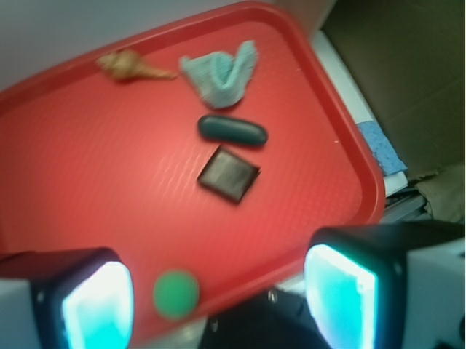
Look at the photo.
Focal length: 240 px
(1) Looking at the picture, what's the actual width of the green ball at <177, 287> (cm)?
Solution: 3.8 centimeters
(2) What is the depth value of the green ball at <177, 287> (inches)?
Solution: 7.9 inches
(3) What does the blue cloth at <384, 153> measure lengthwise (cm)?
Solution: 6.5 centimeters
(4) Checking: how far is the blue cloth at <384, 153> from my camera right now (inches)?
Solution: 10.0 inches
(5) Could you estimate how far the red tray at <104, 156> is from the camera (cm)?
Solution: 25.2 centimeters
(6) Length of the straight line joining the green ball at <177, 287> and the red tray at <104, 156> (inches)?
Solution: 6.1 inches
